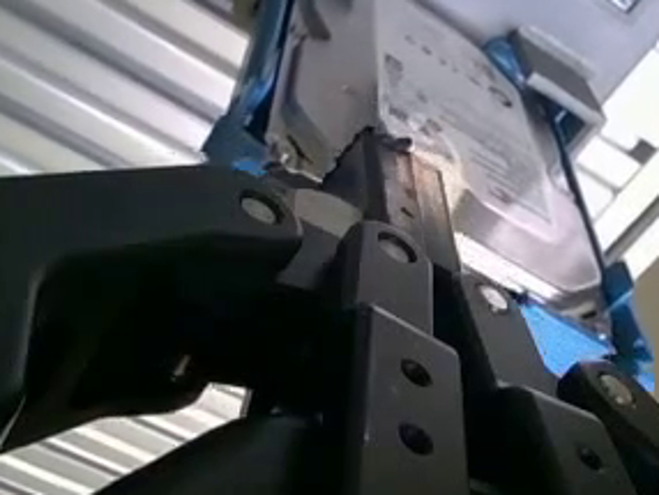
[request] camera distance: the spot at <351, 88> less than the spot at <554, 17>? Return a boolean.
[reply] true
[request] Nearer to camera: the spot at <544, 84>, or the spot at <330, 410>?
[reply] the spot at <330, 410>
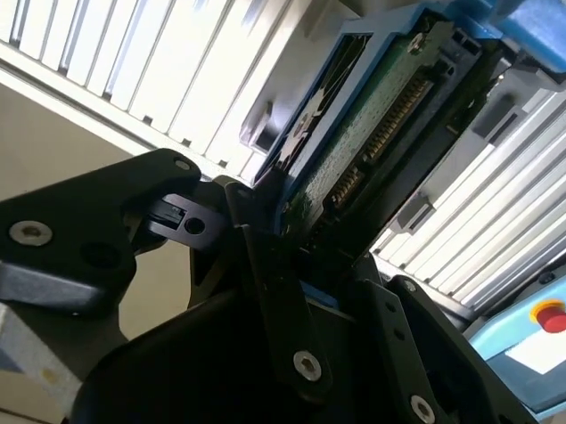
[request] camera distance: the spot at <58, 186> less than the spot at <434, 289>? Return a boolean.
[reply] true
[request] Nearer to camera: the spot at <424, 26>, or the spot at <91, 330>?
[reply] the spot at <91, 330>
